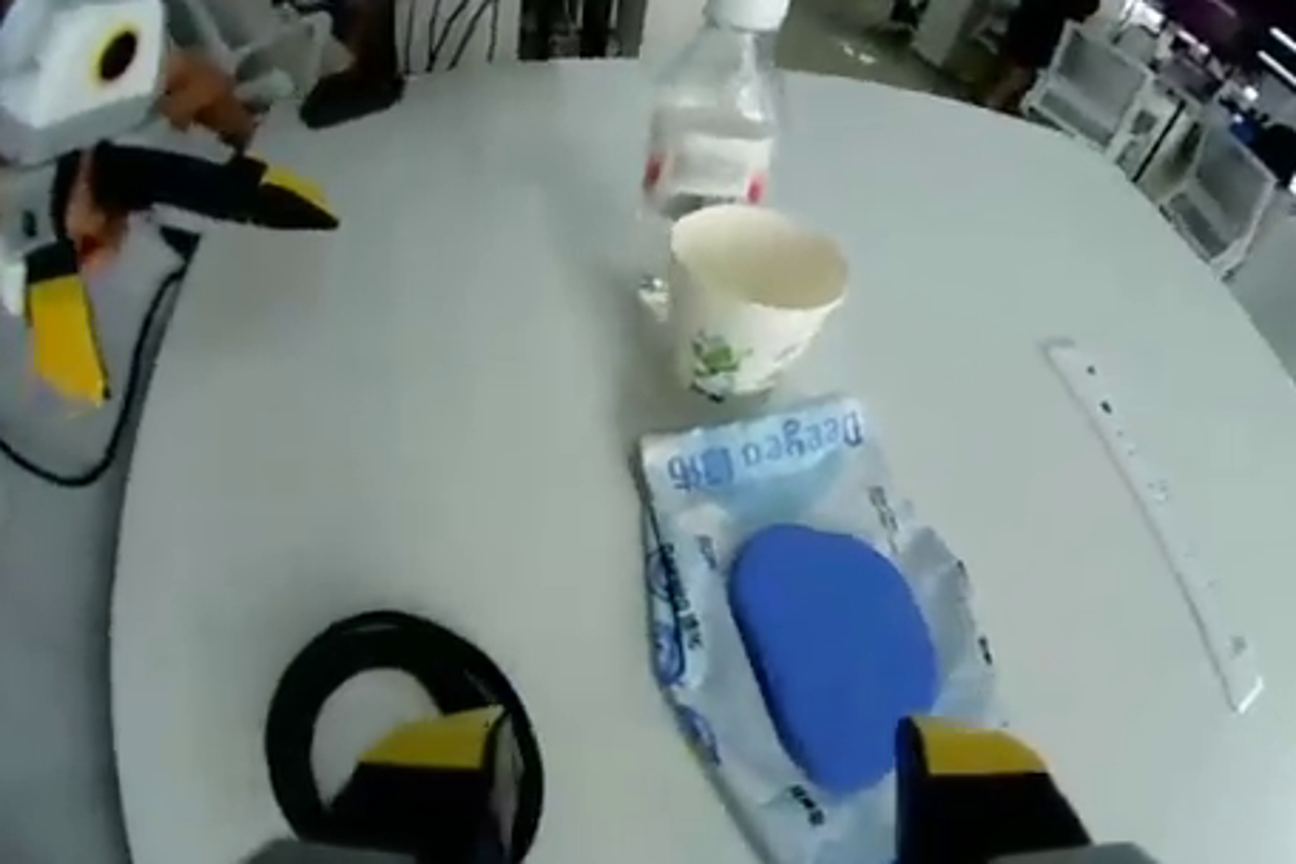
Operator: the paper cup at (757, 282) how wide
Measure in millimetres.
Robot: Approximately 68 mm.
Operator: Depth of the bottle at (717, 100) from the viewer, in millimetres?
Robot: Approximately 211 mm.
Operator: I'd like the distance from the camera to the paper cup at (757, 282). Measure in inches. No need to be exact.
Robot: Approximately 10 in.
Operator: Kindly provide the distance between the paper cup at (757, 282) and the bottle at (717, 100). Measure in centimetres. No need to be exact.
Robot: Approximately 8 cm.
